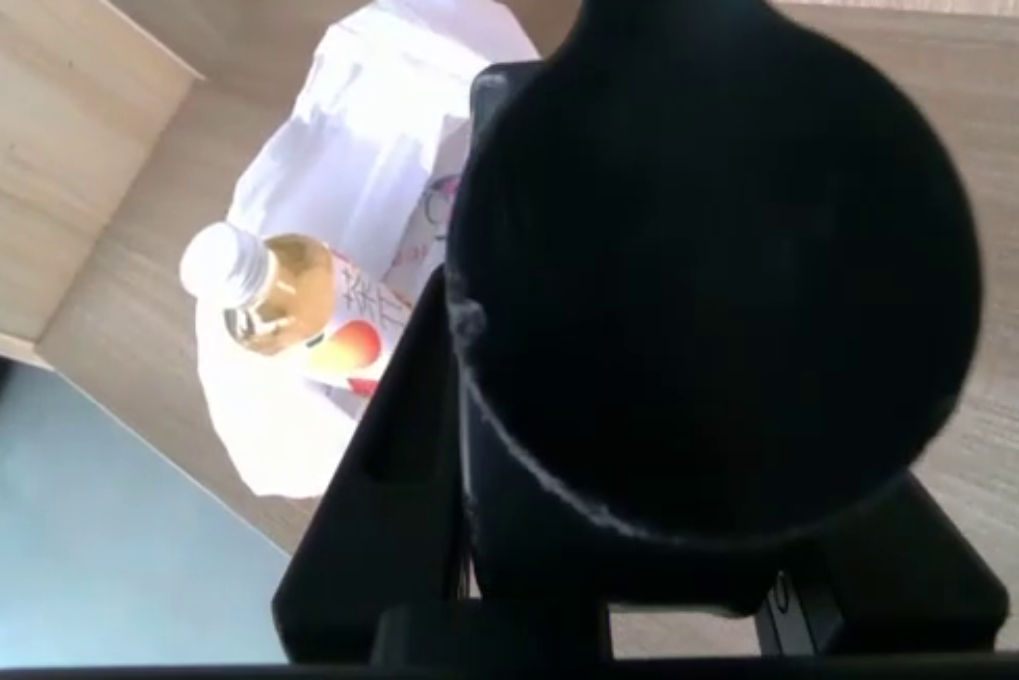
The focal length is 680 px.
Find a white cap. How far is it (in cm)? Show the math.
Location: (225, 260)
Edges: (187, 247), (263, 285)
Size in the image = √((263 - 187)² + (285 - 247)²) = 85 px
Real size ≈ 3.9 cm
Depth = focal length × real size / size in the image = 680 × 3.9 / 85 = 31.2 cm
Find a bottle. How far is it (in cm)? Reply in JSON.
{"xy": [312, 312], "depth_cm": 35.7}
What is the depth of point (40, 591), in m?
1.516
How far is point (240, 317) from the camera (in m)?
0.344
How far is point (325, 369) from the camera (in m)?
0.384
